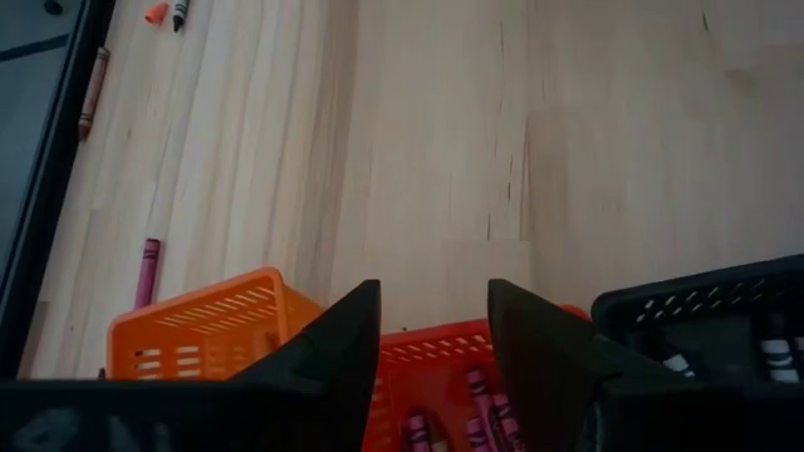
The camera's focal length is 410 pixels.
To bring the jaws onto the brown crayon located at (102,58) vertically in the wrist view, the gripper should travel 0.077 m up.
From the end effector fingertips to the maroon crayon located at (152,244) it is 0.265 m.
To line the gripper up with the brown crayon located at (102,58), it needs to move 0.292 m to the left.
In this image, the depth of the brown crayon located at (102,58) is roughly 0.374 m.
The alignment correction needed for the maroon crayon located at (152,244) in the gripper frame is 0.193 m to the left and 0.054 m down.
